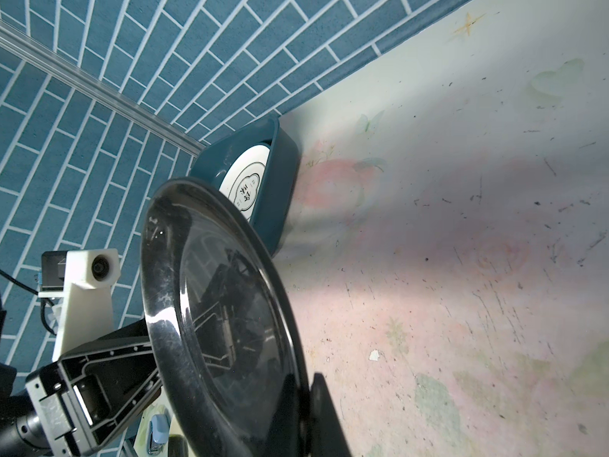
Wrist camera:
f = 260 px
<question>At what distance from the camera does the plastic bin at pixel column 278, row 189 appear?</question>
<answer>41.1 cm.</answer>
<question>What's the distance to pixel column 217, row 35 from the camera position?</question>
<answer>46.5 cm.</answer>
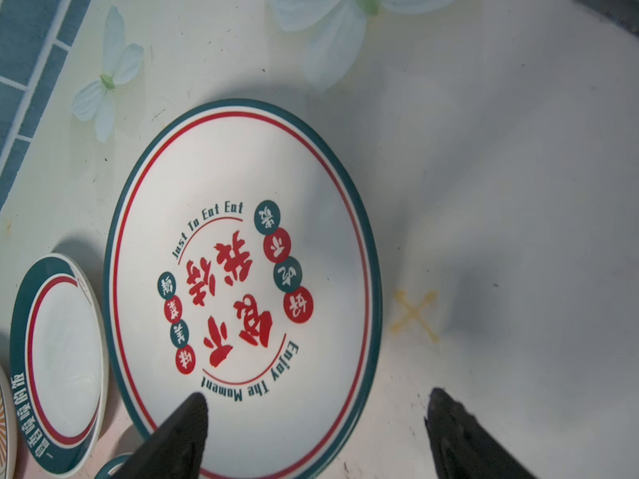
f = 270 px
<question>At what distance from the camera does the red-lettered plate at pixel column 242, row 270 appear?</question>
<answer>16.6 cm.</answer>
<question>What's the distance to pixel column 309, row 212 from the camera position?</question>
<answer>15.1 cm.</answer>
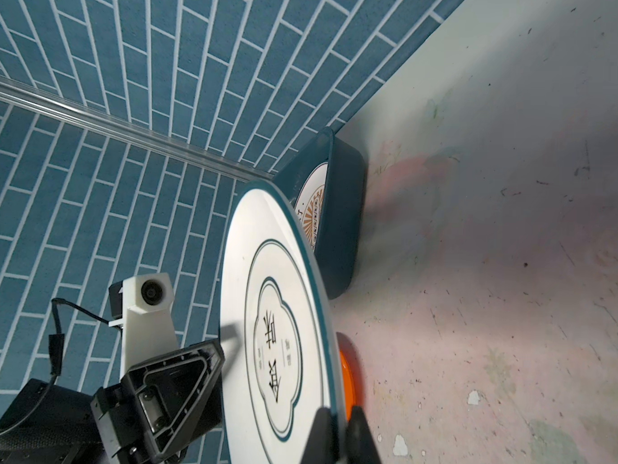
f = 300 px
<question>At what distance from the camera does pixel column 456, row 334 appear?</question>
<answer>25.6 cm.</answer>
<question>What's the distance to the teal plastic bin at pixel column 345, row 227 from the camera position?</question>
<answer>41.7 cm.</answer>
